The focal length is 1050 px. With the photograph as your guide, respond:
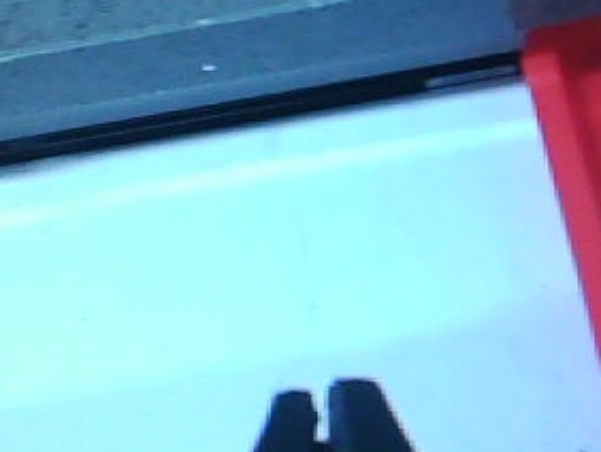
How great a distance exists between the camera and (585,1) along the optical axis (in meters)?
0.37

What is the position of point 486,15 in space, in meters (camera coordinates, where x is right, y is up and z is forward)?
(0.067, 0.076, 0.374)

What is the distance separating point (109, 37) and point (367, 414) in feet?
0.94

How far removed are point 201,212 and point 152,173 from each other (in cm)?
2.9

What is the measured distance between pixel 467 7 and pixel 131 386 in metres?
0.20

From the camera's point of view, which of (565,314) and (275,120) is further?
(275,120)

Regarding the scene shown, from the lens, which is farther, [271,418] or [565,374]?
[565,374]

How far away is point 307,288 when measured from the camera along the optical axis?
0.42 meters

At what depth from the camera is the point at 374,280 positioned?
0.42m

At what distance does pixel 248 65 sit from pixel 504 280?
0.13m

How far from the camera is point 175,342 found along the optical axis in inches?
16.71

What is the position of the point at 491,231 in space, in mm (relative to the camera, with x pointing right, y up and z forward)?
(76, -2, 419)

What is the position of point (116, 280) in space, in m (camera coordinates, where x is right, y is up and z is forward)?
(-0.076, -0.022, 0.437)

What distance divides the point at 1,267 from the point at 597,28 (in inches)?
10.34

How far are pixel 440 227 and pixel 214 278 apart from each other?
9.4 centimetres

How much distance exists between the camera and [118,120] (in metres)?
0.46

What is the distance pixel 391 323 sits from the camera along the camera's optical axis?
41.3 cm

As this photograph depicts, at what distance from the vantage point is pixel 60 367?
0.43m

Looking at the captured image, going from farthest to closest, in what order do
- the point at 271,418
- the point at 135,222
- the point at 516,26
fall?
the point at 135,222 > the point at 516,26 > the point at 271,418

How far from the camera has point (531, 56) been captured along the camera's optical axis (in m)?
0.41

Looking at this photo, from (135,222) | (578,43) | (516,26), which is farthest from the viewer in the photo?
(135,222)

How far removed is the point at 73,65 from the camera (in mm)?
377
